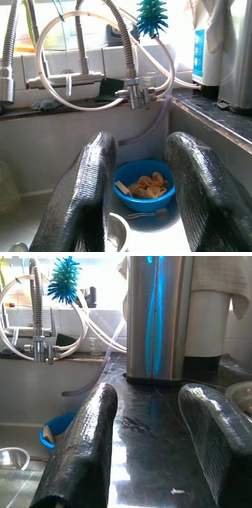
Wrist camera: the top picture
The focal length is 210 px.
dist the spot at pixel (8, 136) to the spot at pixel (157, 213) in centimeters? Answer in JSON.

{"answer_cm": 39.8}

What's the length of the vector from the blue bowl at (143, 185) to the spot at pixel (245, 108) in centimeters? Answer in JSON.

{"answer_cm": 30.0}

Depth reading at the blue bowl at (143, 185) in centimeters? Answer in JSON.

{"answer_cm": 54.2}

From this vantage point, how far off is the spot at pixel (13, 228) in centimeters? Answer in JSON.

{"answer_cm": 47.4}

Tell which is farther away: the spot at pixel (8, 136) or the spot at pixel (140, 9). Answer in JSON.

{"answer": "spot at pixel (8, 136)"}

